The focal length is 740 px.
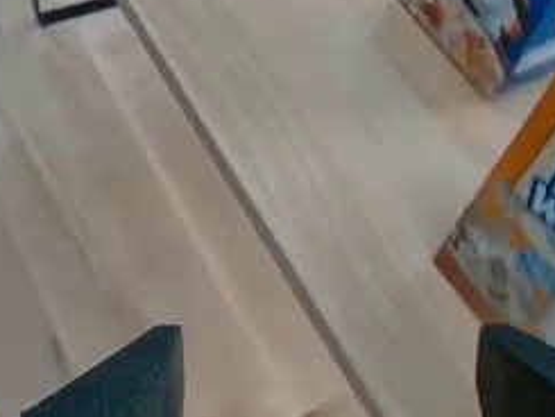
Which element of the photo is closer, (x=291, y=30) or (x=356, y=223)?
(x=356, y=223)

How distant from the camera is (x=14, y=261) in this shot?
15.82 inches

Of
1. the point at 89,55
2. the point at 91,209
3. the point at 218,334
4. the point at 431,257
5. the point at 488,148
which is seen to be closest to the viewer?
the point at 431,257

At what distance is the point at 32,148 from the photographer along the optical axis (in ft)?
1.46

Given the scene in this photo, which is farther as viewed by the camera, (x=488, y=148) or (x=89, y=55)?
(x=89, y=55)

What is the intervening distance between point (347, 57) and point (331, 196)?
0.07 m

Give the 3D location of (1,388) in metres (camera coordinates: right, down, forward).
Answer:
(-0.139, 0.091, 0.364)

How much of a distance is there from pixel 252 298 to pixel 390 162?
15.1 cm

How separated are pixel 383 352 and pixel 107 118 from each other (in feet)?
0.92

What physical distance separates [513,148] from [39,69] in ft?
1.18

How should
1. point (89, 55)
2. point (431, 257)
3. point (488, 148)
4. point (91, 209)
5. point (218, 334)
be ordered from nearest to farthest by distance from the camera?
point (431, 257)
point (488, 148)
point (218, 334)
point (91, 209)
point (89, 55)

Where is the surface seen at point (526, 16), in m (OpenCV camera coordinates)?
(0.095, -0.073, 0.281)

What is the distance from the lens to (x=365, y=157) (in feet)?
0.96

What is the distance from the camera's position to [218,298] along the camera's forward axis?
0.41 meters

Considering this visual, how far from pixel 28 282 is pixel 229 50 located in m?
0.18

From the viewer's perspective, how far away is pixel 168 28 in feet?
1.03

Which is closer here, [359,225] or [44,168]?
[359,225]

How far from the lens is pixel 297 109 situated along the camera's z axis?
299 mm

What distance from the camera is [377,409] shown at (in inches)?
9.44

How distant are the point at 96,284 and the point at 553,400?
0.35 meters

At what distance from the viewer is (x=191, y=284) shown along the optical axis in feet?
1.35

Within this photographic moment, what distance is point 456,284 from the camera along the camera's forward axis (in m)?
0.26

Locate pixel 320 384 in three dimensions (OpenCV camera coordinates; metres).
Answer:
(0.023, 0.095, 0.394)
